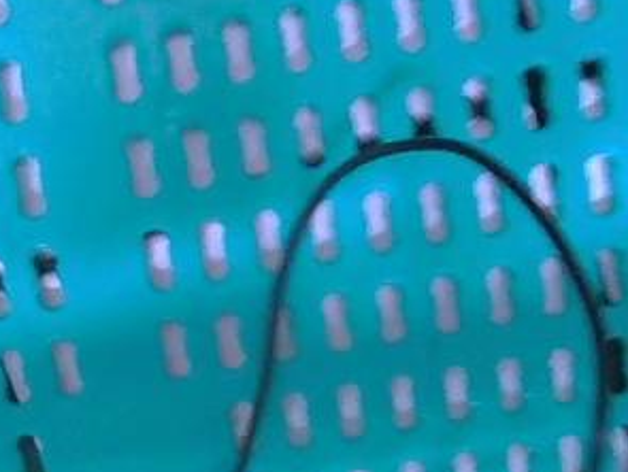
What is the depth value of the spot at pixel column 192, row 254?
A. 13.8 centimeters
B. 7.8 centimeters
A.
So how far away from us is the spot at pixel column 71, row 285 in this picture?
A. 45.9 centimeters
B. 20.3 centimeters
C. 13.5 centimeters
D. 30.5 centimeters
C.
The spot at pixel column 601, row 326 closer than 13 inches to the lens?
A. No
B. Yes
B.
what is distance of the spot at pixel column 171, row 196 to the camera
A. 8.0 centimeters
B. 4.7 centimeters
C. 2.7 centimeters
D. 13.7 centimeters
D.
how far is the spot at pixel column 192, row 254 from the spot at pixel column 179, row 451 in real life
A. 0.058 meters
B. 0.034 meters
B.
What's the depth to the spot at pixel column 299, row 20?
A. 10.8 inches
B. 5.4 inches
B.
